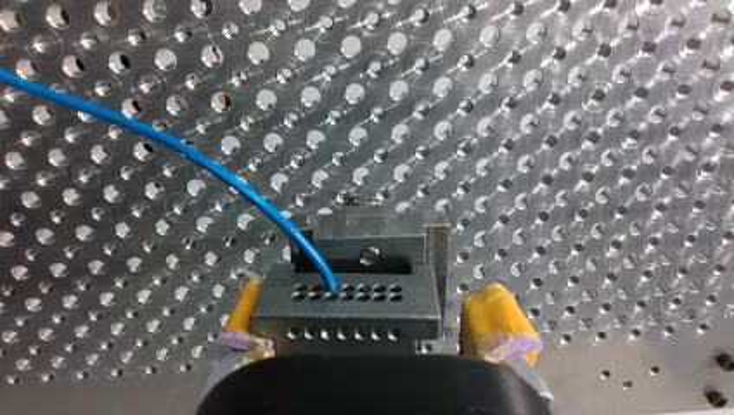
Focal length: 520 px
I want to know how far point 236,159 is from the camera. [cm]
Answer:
24.7 centimetres.
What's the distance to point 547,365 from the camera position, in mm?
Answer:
312 millimetres.
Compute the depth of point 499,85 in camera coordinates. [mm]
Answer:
236 millimetres.
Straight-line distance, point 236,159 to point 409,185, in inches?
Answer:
3.3 inches.
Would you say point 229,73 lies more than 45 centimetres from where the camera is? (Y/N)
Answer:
N.
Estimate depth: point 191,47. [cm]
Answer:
22.4 centimetres.
